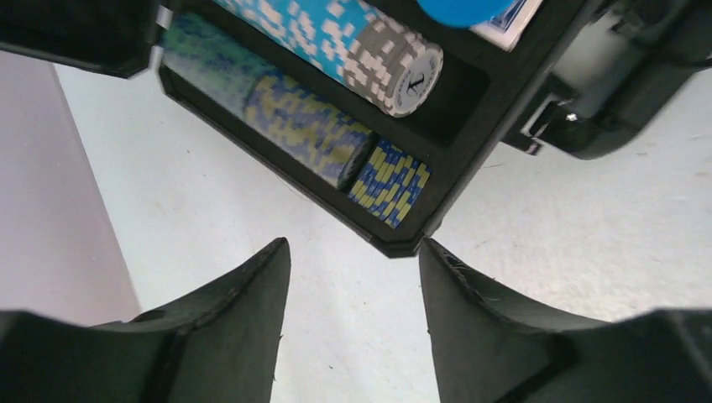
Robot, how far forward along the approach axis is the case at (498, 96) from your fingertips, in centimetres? Moving straight along its axis, the tool tip reaches the level of the case at (498, 96) after 6.2 cm.
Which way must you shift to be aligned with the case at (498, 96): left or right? The side of the gripper that the case at (498, 96) is on is the right.
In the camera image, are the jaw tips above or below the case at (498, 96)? In the camera image, the jaw tips are below the case at (498, 96).
